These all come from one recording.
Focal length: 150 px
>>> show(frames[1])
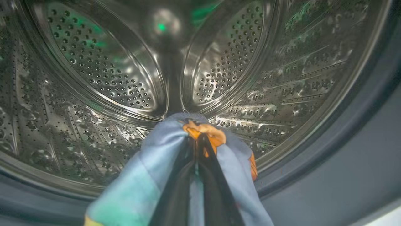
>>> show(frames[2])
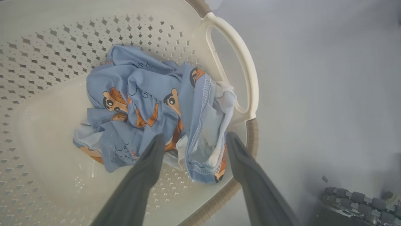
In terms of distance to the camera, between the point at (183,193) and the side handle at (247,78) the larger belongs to the point at (183,193).
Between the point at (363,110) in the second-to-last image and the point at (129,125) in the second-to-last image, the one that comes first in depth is the point at (363,110) in the second-to-last image.
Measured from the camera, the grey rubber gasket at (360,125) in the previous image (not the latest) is 121 mm away.
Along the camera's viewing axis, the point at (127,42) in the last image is 207 mm out.
